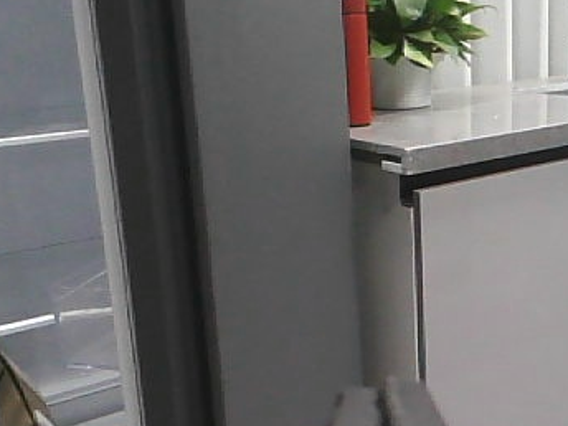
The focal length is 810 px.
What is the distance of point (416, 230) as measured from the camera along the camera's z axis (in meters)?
1.266

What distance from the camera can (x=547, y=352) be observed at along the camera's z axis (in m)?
1.476

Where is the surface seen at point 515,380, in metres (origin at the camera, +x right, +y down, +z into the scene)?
(0.423, 0.307, 1.441)

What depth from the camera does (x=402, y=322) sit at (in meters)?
1.335

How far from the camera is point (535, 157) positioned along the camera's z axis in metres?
1.434

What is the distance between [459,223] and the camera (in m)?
1.335

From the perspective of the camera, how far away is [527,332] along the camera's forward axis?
1.443m

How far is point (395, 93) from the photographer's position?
1.653 metres

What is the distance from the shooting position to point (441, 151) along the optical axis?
1258 mm

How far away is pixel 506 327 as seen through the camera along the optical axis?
141.5 centimetres
